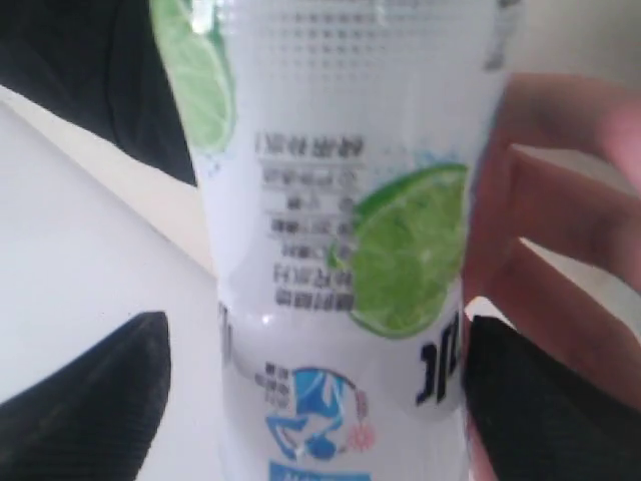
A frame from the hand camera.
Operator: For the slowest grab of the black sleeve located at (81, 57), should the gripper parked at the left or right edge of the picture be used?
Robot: right
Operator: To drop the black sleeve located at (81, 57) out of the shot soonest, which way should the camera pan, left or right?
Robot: right
